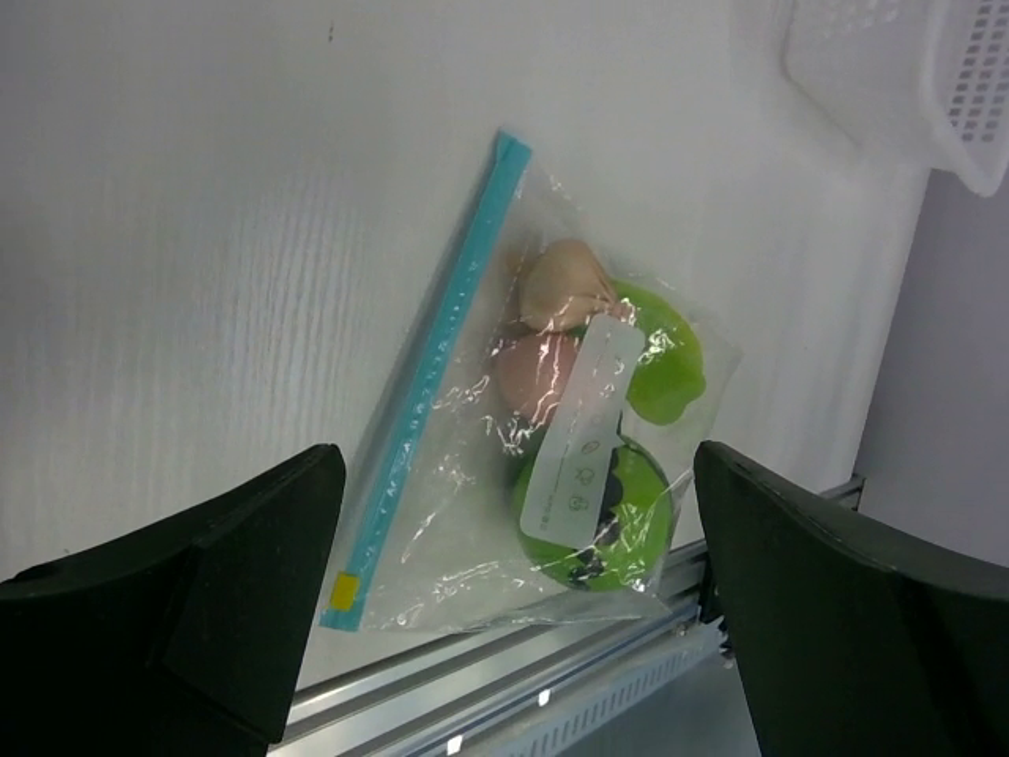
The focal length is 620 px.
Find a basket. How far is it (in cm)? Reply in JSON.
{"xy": [908, 74], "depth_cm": 34.6}
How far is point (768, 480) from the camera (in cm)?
11.5
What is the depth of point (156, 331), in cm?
20.2
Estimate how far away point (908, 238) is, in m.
0.719
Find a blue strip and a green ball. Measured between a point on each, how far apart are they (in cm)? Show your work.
Blue strip: at (513, 156), depth ≈ 28.1 cm
Green ball: at (628, 548), depth ≈ 29.1 cm
Gap across the image ≈ 18.9 cm
Depth gap = 29.1 − 28.1 = 1.0 cm
Straight-line distance = √(gap across the image² + depth gap²) = √(18.9² + 1.0²) = 18.9 cm
